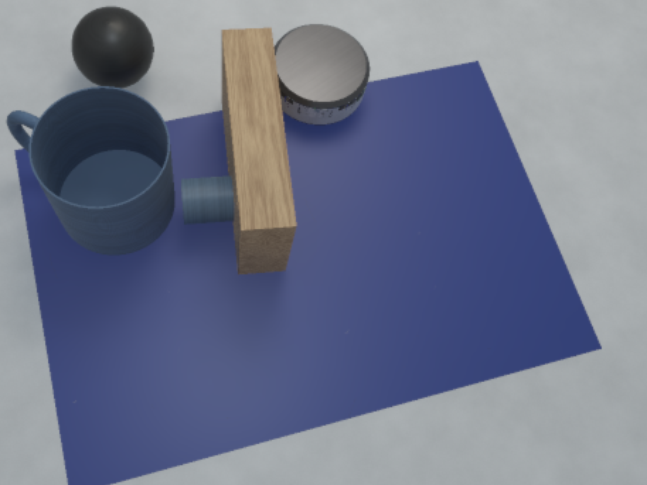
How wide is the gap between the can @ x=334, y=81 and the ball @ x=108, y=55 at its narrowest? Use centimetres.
About 9.7cm.
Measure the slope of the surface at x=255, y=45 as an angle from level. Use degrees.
About 0 deg.
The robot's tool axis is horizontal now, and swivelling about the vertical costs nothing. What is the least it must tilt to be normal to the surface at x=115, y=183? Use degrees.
About 90 deg.
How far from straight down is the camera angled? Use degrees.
About 22 deg.
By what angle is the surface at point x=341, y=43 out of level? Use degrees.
About 1 deg.
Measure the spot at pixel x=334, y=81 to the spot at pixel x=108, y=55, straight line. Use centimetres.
About 18.4cm.
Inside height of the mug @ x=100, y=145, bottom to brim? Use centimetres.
About 9.1cm.
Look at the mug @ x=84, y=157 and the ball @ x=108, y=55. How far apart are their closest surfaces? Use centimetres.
About 4.5cm.
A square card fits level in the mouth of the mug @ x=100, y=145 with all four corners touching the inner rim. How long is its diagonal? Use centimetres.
About 9.3cm.
